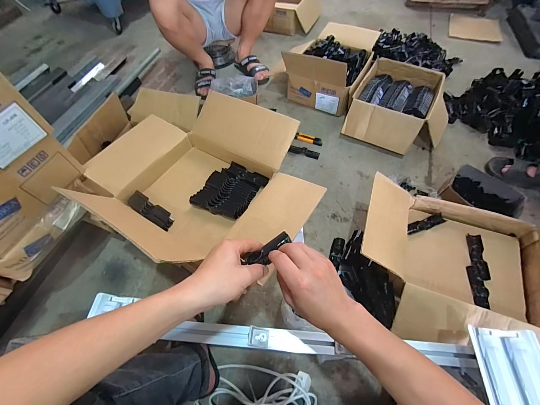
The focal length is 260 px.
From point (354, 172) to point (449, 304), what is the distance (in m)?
0.534

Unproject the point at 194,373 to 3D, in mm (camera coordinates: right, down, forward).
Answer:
(-151, 345, 516)

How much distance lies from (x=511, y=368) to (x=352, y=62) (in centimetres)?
115.6

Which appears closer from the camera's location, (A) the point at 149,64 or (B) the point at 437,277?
(B) the point at 437,277

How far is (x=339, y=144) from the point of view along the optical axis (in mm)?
1064

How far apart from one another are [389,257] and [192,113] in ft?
2.617

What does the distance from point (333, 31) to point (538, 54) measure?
113.0 cm

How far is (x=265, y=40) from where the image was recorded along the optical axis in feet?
4.887

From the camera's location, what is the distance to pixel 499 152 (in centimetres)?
103.4

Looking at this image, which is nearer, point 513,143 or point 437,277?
point 437,277

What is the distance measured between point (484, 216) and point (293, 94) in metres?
0.869

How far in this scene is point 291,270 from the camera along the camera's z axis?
1.070 feet

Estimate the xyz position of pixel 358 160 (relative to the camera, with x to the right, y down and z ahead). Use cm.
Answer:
(35.3, -16.8, 101.9)

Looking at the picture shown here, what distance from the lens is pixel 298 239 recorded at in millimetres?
838

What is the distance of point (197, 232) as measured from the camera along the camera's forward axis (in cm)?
63.3

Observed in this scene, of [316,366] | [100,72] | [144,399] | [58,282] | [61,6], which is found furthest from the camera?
[61,6]

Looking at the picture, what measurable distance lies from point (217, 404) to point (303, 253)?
52.4cm

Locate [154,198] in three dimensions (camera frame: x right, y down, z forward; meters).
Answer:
(-0.305, -0.011, 0.676)

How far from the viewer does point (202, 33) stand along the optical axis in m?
1.141

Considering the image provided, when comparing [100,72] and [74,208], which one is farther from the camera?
[100,72]

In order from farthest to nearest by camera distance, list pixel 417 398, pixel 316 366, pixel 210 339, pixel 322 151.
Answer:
pixel 322 151 → pixel 316 366 → pixel 210 339 → pixel 417 398

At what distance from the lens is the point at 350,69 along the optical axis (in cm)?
112.1

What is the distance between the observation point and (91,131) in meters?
0.783
